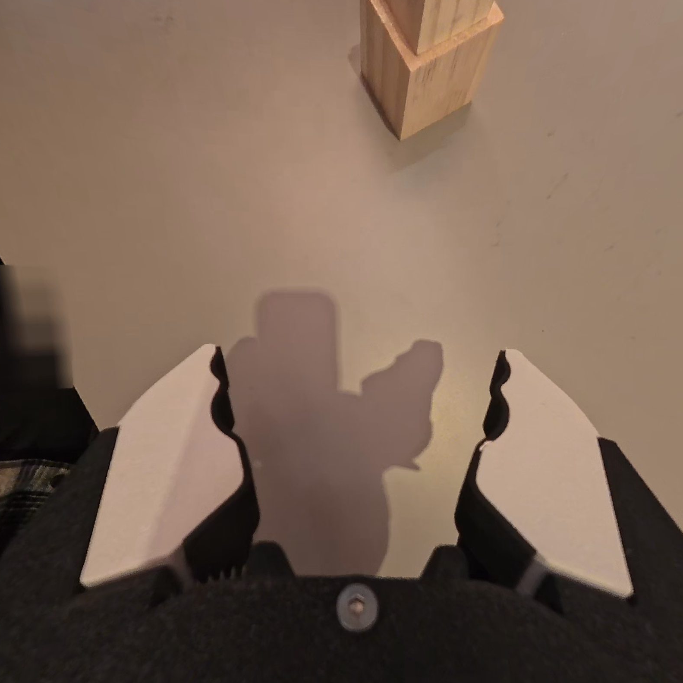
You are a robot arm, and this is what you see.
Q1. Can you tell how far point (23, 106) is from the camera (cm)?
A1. approx. 24 cm

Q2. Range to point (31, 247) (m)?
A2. approx. 0.24 m

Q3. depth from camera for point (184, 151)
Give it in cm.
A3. approx. 23 cm

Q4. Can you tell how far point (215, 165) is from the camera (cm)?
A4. approx. 23 cm

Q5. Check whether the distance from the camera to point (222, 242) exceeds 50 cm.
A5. no

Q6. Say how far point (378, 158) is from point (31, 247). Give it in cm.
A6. approx. 23 cm

